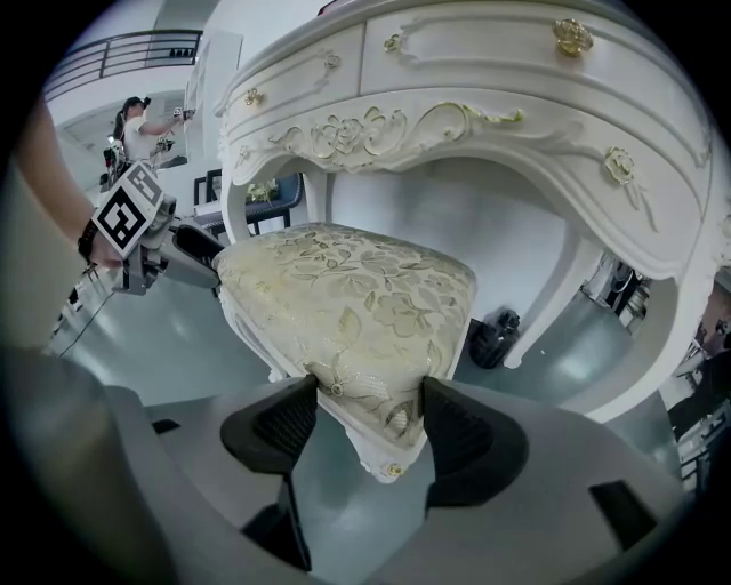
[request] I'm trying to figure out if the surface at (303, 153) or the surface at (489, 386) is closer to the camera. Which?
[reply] the surface at (303, 153)
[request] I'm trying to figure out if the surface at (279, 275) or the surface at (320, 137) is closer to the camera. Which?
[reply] the surface at (279, 275)
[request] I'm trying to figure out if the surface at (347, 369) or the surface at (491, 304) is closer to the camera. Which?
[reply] the surface at (347, 369)
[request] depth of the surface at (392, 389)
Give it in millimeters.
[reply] Its depth is about 79 millimetres.
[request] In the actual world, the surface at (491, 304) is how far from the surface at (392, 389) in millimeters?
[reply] Roughly 622 millimetres in a straight line.
